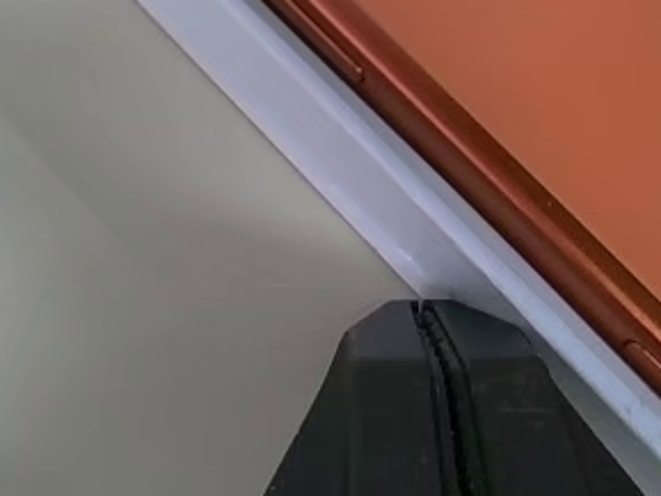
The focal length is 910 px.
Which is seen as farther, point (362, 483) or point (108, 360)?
point (108, 360)

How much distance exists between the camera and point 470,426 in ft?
0.23

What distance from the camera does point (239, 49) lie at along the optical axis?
0.308 ft

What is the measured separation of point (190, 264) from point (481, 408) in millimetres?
43

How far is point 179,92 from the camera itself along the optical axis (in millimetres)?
108

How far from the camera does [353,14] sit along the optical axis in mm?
89

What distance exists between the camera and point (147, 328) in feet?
0.32

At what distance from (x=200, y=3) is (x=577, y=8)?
40 millimetres

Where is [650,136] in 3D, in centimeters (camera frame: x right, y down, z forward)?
(3.2, -1.1, 9.1)

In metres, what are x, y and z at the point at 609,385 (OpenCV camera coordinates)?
(0.026, 0.013, 0.084)

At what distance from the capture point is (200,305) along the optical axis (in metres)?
0.10

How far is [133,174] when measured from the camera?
0.10m

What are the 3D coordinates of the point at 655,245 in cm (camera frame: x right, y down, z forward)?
(3.1, 0.0, 8.6)

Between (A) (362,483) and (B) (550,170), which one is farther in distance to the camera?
(B) (550,170)

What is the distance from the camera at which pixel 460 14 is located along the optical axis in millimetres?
91

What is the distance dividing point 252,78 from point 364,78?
13 mm

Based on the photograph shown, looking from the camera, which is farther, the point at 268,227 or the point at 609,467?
the point at 268,227

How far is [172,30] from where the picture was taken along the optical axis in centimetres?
10.1
